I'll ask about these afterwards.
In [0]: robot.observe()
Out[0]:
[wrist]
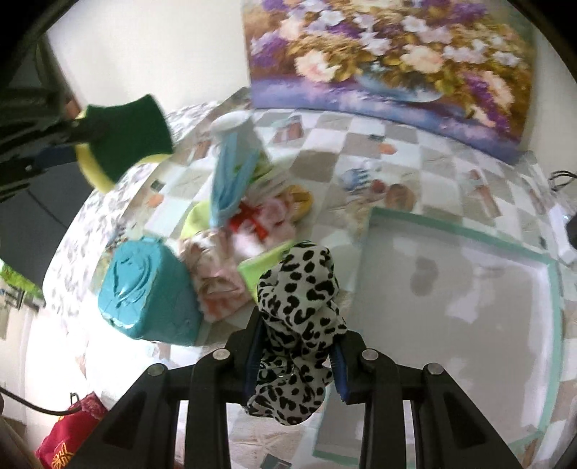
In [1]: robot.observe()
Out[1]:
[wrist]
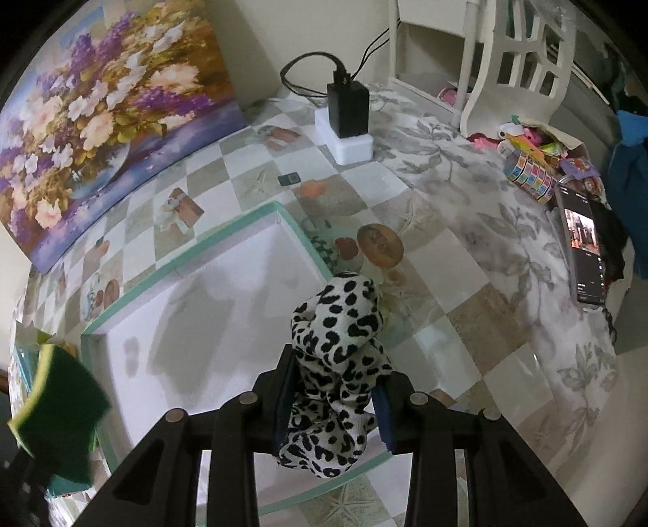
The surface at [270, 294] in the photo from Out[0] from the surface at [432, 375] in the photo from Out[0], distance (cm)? 7.6
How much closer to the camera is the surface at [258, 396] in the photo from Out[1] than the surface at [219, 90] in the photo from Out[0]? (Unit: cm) 40.7
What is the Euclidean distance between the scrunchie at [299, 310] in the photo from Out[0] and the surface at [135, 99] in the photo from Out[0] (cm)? 102.7
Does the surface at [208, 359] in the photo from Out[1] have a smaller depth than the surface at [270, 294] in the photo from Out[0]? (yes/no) No.
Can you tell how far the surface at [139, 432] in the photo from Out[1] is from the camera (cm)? 16.5
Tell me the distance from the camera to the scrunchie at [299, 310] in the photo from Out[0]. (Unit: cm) 8.7
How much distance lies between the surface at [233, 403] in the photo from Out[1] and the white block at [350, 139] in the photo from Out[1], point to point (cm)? 29.3
